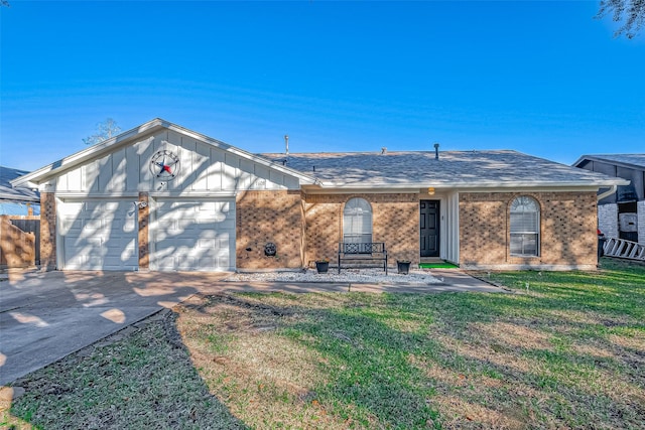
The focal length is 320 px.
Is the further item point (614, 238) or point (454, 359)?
point (614, 238)

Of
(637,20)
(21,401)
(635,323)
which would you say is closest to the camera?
(21,401)

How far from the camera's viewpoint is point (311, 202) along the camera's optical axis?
10.5 metres

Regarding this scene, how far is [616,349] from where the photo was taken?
383 cm

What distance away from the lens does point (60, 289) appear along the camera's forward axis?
7.24 meters

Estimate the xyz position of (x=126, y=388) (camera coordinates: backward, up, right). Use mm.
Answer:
(-2953, -1579, -1786)

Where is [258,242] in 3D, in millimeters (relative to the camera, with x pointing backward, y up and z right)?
(-9586, -805, -1893)

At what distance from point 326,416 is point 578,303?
19.1 ft

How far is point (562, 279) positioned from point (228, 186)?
31.1 ft

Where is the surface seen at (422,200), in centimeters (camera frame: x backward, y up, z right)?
(-1198, 52, 371)

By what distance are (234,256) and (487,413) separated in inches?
319

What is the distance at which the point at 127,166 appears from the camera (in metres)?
9.79

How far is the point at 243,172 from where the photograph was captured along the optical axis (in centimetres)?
956

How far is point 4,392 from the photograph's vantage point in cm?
288

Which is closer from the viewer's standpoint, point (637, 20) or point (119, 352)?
point (119, 352)

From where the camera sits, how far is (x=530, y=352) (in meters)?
3.75

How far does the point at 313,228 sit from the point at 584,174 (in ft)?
28.5

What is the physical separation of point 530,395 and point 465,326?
1.81m

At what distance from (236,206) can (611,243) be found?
1613 centimetres

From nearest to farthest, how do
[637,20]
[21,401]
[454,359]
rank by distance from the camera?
[21,401] → [454,359] → [637,20]

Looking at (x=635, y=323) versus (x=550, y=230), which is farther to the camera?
(x=550, y=230)

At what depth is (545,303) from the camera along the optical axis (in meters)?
5.93

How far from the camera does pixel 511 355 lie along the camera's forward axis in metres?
3.68
